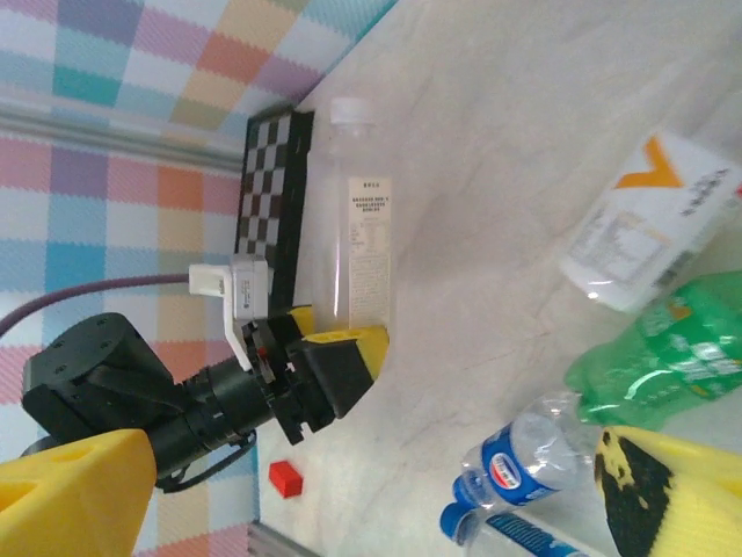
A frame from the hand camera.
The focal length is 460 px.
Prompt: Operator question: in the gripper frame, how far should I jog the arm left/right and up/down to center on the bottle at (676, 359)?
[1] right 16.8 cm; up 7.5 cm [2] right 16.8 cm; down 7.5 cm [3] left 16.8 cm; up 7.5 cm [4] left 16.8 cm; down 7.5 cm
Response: 2

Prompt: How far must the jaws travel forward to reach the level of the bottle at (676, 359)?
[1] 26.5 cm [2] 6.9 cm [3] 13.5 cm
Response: 3

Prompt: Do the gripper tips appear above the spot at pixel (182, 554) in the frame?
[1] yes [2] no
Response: 1

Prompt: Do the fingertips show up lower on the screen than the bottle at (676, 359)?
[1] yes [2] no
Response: 1

